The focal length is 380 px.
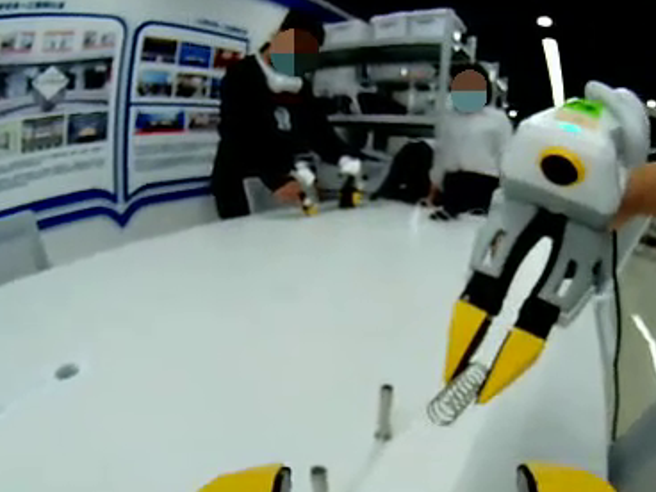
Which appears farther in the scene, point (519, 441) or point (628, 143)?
point (519, 441)

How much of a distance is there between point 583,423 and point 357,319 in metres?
0.36

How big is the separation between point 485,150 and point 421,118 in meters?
0.46

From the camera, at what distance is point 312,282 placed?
0.73 m

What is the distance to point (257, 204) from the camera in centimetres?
152.1

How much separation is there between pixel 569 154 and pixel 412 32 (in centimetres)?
246.9

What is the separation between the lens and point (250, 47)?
2571 mm

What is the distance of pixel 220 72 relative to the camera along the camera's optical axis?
7.969ft

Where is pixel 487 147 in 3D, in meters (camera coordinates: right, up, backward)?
(0.782, 0.520, -1.741)

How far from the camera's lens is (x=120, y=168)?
2.01 m

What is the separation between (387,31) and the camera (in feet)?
7.50

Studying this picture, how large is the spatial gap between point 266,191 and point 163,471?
1330 mm

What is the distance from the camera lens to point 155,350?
468 mm

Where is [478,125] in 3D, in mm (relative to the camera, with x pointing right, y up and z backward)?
(741, 636, -1754)

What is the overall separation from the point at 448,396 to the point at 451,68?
233.9 centimetres

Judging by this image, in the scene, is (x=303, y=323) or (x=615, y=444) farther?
(x=303, y=323)

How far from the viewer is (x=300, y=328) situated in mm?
541

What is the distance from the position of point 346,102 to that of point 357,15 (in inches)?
74.21

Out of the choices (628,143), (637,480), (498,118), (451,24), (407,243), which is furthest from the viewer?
(451,24)

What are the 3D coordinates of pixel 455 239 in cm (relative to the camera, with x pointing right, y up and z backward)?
(38.8, 2.3, -111.0)

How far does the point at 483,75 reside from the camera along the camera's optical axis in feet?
5.73

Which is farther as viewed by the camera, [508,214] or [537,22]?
[537,22]

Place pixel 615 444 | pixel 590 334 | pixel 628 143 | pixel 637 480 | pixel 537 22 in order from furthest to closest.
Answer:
pixel 537 22 → pixel 590 334 → pixel 615 444 → pixel 637 480 → pixel 628 143
